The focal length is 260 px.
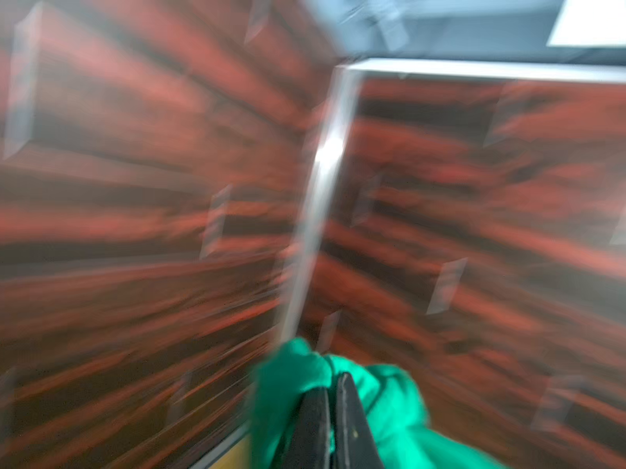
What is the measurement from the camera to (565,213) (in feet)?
1.488

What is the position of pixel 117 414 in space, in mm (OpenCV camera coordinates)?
(-306, 264, 422)

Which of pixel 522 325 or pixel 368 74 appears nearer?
pixel 522 325

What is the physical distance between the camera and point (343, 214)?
682 mm

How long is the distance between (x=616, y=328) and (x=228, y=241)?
694 millimetres

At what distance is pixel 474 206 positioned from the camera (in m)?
0.528

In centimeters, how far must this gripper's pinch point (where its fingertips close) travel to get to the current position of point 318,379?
1.3

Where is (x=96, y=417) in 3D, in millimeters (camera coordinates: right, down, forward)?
(-318, 252, 398)

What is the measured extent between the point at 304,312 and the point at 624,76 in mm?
774

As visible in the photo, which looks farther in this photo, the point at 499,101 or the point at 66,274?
the point at 499,101

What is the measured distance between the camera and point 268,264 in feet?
2.096

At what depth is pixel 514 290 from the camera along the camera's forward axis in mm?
495

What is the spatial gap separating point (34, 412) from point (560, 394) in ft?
2.645

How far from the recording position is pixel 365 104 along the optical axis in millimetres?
644

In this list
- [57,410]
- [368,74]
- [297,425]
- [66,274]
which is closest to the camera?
[297,425]

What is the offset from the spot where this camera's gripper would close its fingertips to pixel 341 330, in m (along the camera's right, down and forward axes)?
(0.075, 0.187, 0.597)

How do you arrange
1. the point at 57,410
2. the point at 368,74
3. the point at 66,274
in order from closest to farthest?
the point at 66,274, the point at 57,410, the point at 368,74

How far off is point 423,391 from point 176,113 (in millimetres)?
692

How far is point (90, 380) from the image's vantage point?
37.5cm

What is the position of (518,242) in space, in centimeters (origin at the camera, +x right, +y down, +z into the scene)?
(39.6, 1.5, 48.9)

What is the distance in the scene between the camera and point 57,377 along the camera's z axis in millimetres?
341

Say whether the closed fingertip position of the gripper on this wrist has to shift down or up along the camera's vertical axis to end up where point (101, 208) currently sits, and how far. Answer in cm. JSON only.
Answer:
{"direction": "up", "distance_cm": 8.1}

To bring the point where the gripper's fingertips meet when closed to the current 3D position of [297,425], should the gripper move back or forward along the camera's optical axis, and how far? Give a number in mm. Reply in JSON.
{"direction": "back", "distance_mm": 25}

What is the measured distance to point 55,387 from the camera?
1.123 feet

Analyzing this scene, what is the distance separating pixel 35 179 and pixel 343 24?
57.1cm

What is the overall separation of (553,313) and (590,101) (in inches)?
13.89

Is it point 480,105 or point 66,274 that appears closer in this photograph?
point 66,274
